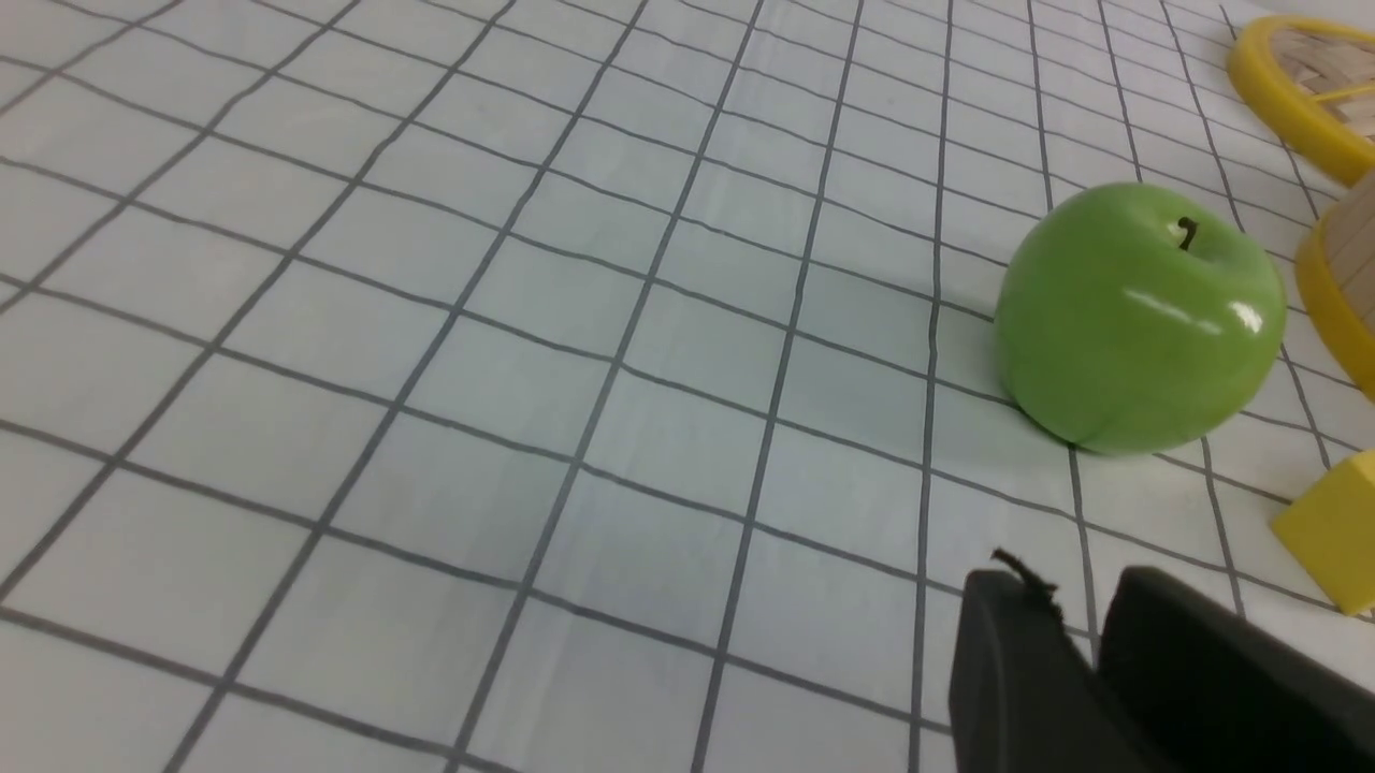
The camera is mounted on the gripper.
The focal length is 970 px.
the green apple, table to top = 0.068 m
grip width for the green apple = 0.075 m
